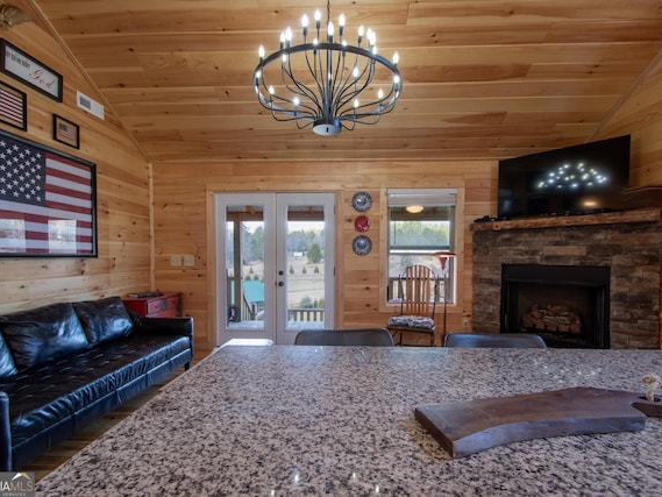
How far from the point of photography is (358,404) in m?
0.76

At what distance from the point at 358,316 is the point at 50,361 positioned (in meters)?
2.99

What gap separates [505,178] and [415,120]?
4.25ft

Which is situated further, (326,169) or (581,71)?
(326,169)

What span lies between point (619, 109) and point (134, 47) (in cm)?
467

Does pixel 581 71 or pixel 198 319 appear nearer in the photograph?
pixel 581 71

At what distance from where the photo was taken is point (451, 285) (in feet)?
13.6

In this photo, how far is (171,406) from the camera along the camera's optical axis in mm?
754

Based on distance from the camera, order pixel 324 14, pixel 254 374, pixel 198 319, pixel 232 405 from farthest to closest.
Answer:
pixel 198 319, pixel 324 14, pixel 254 374, pixel 232 405

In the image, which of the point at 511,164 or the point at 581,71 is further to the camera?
the point at 511,164

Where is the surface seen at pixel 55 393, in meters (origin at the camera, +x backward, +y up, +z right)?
(-1.84, -0.82, -1.56)

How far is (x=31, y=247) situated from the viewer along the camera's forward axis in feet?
8.48

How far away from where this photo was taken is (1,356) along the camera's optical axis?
6.70ft

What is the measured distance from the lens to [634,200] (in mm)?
2836

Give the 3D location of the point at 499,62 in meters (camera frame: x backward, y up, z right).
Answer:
(-2.87, 1.65, 1.50)

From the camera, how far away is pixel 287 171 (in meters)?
4.14

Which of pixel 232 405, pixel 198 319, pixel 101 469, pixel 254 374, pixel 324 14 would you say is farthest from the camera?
pixel 198 319

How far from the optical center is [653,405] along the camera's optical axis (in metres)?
0.68

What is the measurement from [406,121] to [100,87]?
10.3 ft

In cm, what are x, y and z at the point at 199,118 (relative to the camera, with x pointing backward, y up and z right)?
(-357, 143, -144)

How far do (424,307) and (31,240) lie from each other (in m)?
3.83

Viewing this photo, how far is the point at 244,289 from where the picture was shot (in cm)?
430

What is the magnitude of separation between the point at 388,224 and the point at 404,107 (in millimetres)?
1407
